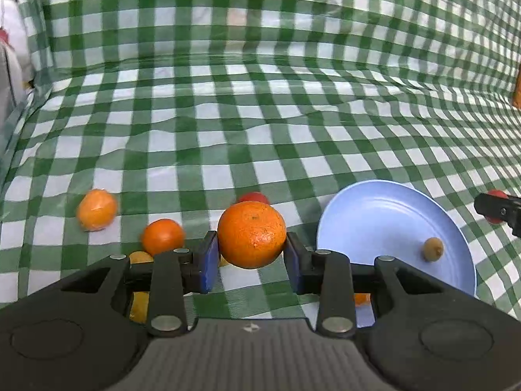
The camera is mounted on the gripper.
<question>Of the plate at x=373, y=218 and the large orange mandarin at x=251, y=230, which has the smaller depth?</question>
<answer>large orange mandarin</answer>
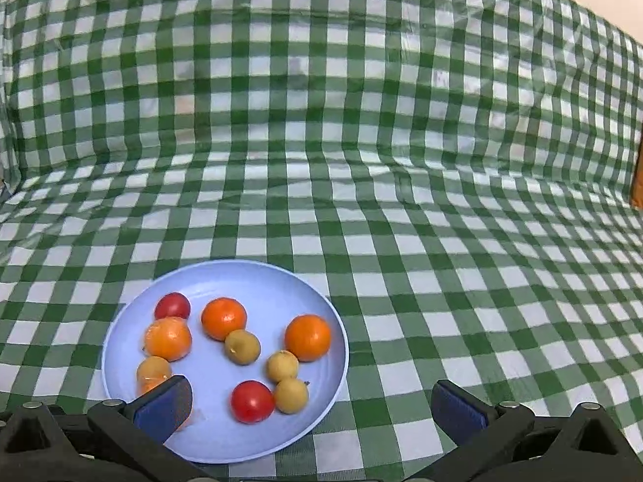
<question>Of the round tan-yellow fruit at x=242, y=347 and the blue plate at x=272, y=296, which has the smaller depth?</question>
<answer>round tan-yellow fruit</answer>
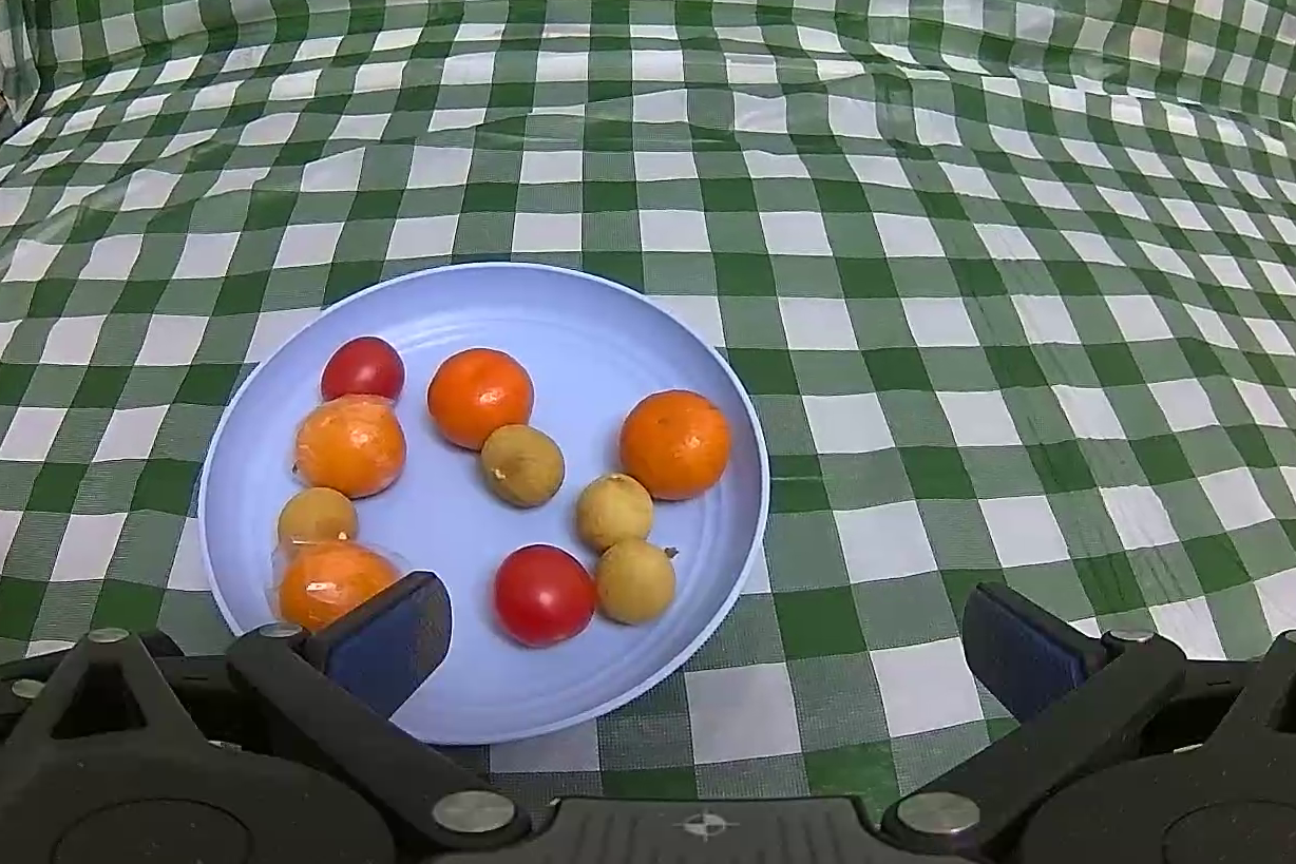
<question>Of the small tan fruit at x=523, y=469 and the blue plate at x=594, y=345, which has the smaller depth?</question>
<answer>small tan fruit</answer>
